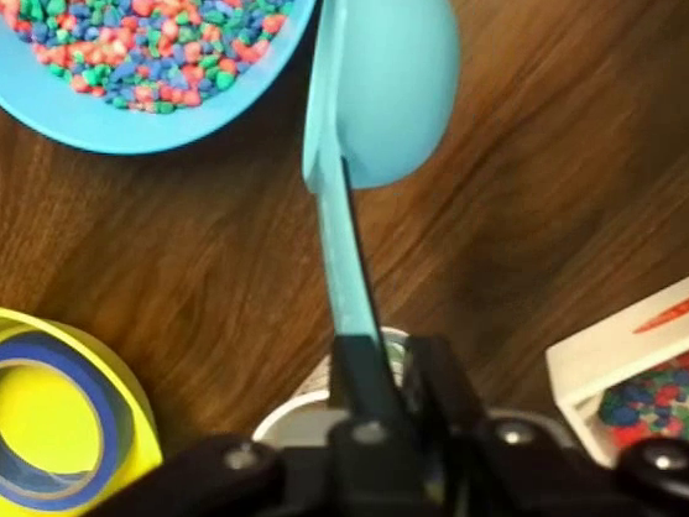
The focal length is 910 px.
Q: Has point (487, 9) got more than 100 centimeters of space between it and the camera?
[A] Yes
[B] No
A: [B]
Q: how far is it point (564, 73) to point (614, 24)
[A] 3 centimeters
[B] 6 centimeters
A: [A]
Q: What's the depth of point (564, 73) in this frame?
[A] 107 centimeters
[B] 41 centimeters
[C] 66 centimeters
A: [B]
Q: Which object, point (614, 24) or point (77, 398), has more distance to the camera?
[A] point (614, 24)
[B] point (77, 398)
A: [B]
